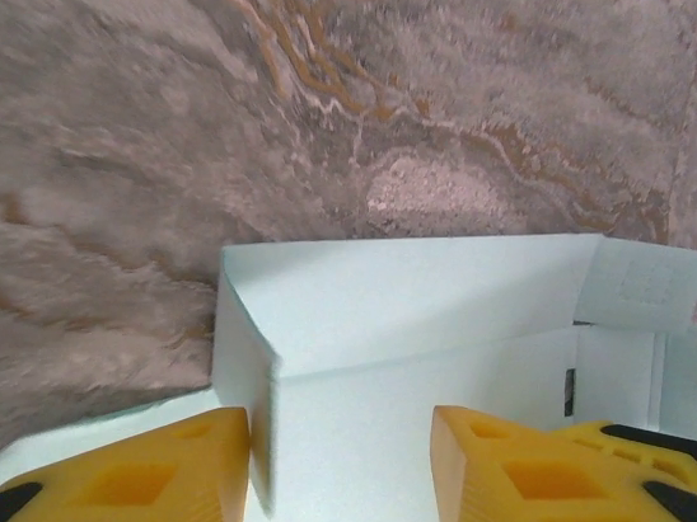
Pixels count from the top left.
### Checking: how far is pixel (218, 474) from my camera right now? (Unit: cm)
7.3 cm.

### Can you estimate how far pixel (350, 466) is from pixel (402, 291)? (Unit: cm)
5.6 cm.

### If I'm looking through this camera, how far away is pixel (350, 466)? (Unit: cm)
15.4 cm.

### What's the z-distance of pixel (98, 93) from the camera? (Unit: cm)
10.8 cm.

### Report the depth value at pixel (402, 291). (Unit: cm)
15.7 cm.

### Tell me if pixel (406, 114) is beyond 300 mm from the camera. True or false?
False.

